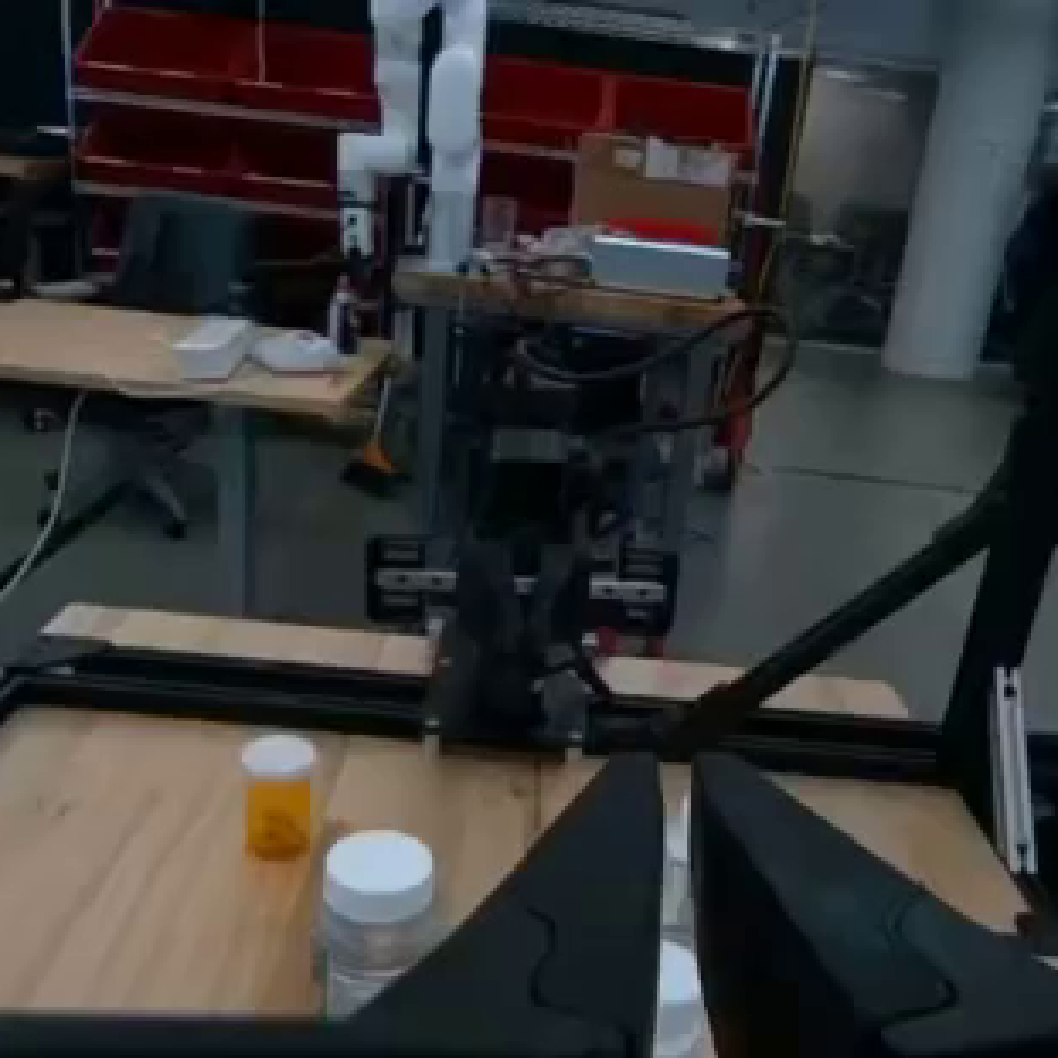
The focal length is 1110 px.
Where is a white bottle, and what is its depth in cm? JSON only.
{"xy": [382, 879], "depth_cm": 49.6}
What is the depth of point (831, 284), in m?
5.28
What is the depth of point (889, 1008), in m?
0.06
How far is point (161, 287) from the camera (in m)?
3.16
